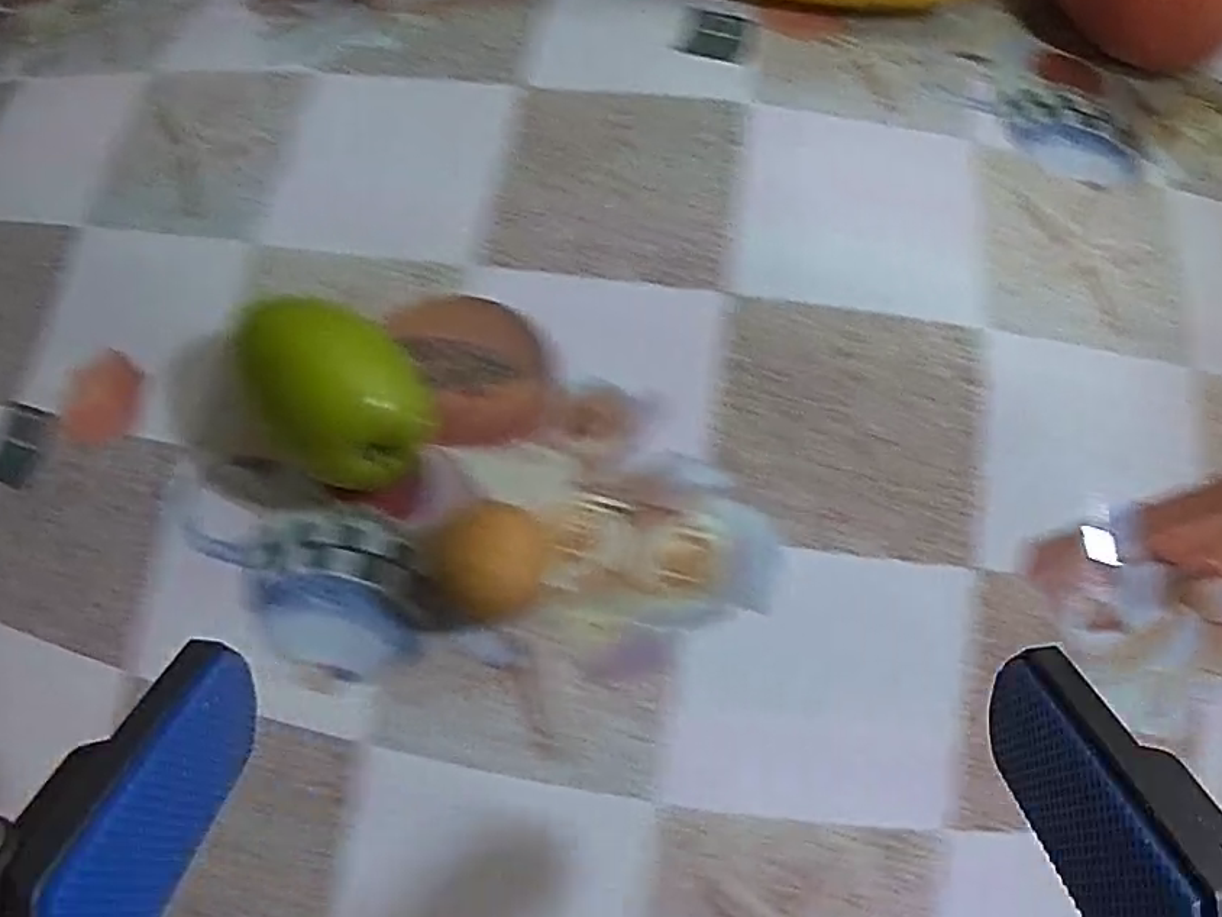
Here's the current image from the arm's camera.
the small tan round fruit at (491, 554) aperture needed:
2.6cm.
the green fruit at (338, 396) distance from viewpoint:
18.5cm.
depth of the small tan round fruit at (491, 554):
18.1cm.
